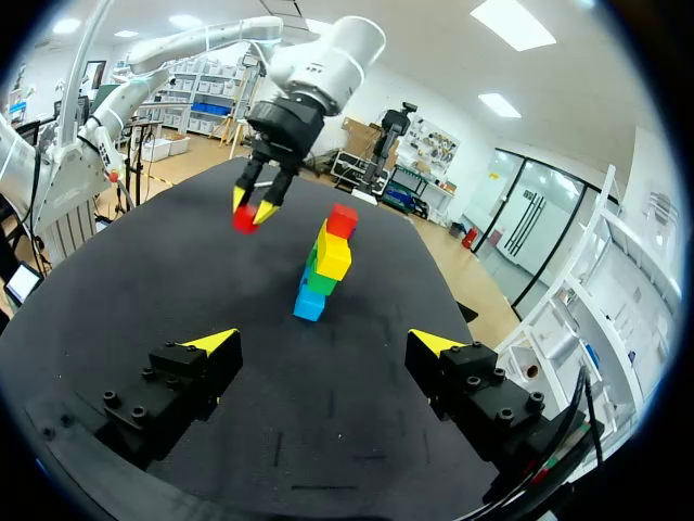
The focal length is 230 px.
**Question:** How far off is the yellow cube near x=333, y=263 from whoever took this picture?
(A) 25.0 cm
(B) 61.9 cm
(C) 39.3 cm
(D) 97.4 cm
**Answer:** A

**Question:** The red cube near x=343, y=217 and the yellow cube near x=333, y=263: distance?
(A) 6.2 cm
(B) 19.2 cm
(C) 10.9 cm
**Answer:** A

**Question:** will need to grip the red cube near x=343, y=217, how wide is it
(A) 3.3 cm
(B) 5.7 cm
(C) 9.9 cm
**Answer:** A

